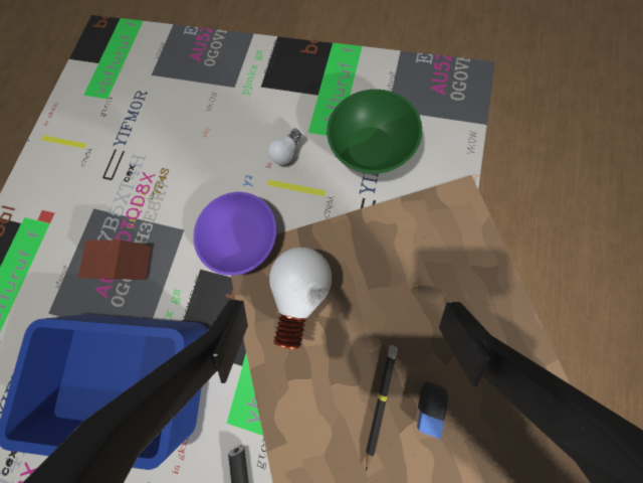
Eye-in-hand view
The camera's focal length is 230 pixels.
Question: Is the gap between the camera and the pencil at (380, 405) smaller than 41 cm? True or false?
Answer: true

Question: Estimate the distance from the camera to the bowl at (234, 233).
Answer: roughly 25.7 cm

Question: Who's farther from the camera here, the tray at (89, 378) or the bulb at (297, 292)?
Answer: the tray

